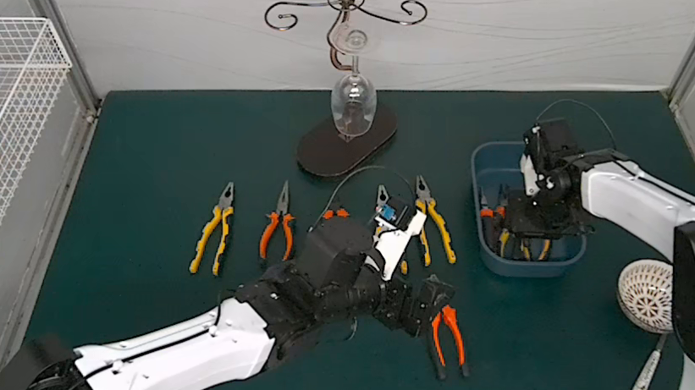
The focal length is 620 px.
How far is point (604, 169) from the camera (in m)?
0.711
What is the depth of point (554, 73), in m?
1.262
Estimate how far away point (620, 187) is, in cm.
66.8
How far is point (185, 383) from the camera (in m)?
0.521
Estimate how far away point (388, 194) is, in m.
1.072
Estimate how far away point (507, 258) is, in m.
0.979
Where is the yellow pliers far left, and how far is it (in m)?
(223, 213), 1.043 m
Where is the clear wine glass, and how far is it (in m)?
(352, 104), 0.977 m
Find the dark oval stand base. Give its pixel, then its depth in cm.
(325, 154), 112.0 cm
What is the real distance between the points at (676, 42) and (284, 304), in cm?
95.6
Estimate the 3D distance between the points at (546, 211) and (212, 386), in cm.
49.7
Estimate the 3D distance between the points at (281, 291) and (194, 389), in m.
0.156
